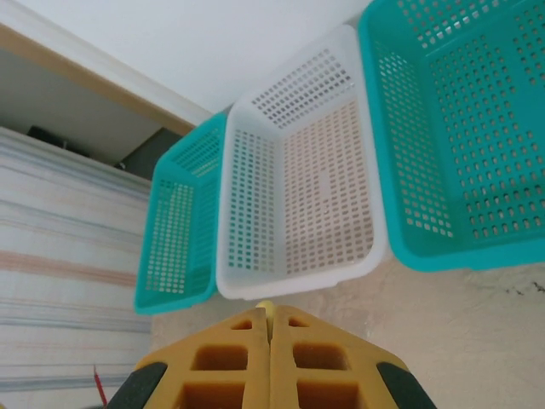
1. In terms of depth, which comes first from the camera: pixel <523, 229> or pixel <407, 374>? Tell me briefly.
For pixel <523, 229> versus pixel <407, 374>, closer to the camera is pixel <407, 374>.
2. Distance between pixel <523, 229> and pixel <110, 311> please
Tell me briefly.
Pixel <523, 229> and pixel <110, 311> sit about 81.7 cm from each other.
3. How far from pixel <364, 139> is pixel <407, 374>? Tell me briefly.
The vector from pixel <407, 374> to pixel <364, 139> has a length of 33.6 cm.
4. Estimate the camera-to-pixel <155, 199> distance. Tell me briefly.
Pixel <155, 199> sits 74.5 cm from the camera.
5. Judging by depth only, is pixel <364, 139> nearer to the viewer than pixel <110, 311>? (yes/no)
Yes
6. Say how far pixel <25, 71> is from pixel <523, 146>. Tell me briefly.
Measured point to point, pixel <25, 71> and pixel <523, 146> are 319.2 cm apart.
